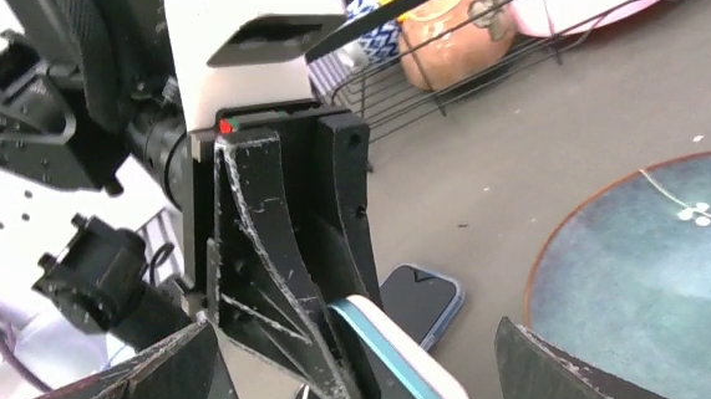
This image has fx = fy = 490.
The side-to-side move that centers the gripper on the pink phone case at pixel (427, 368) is 26 mm right.
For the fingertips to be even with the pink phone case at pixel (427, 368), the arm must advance 8 mm.
